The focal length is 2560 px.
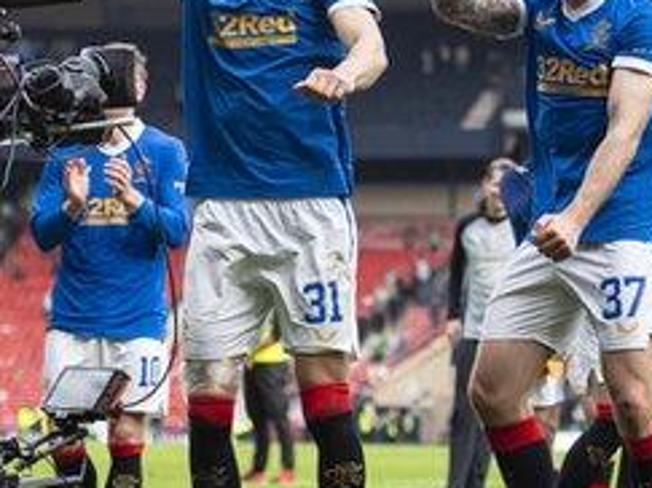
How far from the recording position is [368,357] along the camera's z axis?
45.5m

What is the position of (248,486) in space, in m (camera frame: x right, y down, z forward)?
(-0.63, 1.96, 20.77)

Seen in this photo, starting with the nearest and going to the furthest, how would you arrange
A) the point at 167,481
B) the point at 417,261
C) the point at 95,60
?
the point at 95,60 → the point at 167,481 → the point at 417,261

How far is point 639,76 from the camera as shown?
7950 millimetres

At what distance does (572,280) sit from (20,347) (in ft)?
129

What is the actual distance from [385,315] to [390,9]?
12.2 metres

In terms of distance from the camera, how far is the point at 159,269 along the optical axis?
11401mm

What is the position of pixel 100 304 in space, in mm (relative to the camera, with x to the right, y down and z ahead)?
(-1010, 270, 11490)

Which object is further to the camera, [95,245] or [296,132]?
[95,245]

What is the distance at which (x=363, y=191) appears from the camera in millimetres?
56396

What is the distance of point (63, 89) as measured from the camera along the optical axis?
688cm

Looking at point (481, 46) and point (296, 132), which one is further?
point (481, 46)

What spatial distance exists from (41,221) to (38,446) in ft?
15.2

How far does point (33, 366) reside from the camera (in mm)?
45539

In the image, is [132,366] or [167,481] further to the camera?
[167,481]

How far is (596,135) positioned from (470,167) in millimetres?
46778

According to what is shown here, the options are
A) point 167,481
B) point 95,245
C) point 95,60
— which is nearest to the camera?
point 95,60

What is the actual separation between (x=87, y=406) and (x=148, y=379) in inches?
183

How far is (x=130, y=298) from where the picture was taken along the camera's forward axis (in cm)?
1148

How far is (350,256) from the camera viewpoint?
8369mm

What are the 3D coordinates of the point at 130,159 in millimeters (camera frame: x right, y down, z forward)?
(-881, -380, 11525)

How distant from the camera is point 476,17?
8.28 m

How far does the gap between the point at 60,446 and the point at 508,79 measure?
47398 millimetres
